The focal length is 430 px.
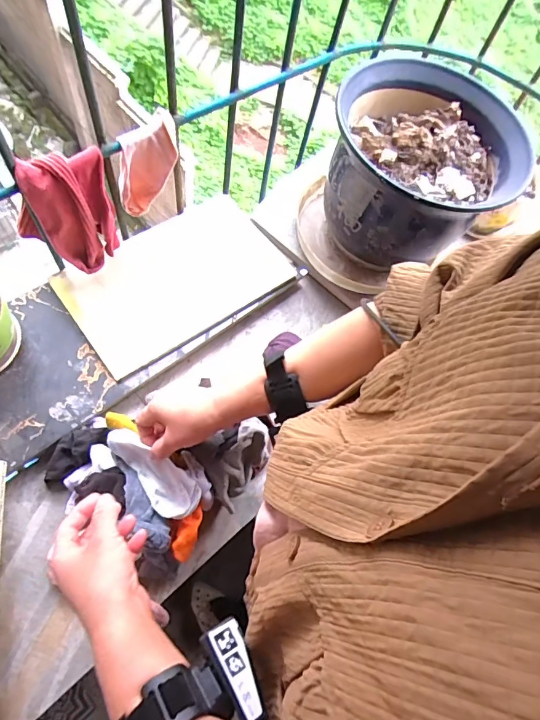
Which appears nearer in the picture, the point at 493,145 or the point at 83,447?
the point at 83,447

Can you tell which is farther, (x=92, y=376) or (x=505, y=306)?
(x=92, y=376)

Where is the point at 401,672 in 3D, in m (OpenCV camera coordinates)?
(0.050, 0.118, 0.163)

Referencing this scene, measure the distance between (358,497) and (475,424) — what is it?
0.246 feet

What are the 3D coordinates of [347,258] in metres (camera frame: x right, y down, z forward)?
(0.137, -0.178, 0.750)

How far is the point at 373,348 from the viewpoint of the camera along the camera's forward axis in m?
0.404

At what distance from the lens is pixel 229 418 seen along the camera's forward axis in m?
0.443

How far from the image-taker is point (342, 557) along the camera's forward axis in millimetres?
223

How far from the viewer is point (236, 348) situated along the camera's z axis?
0.684 meters

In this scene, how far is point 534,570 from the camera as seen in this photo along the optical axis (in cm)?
14.9

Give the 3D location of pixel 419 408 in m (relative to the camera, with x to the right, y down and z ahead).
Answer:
(0.084, 0.028, 0.241)

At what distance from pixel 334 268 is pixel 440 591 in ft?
2.040

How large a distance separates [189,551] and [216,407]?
0.643 ft

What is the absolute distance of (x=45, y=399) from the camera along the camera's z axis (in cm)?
57.1

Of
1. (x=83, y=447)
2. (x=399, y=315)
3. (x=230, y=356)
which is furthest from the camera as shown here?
(x=230, y=356)

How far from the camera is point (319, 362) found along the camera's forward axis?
0.416 meters

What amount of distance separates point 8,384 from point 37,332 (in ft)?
0.286

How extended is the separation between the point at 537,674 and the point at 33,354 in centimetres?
63.7

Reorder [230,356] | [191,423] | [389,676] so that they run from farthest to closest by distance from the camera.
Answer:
[230,356] → [191,423] → [389,676]

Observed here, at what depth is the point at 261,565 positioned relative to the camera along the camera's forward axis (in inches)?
13.00

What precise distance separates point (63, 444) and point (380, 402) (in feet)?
1.416

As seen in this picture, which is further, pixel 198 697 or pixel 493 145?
pixel 493 145

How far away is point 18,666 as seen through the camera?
479mm
